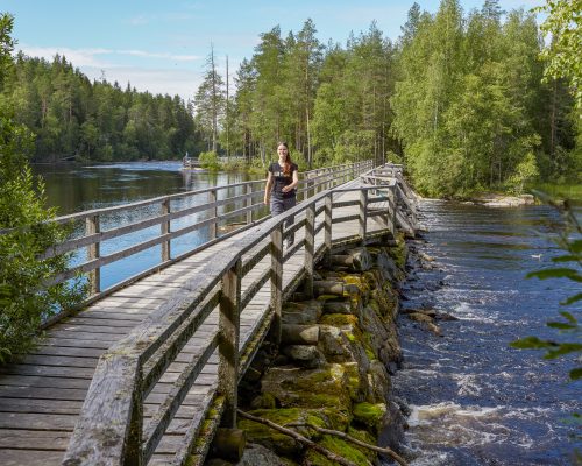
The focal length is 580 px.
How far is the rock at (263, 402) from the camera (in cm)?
563.7
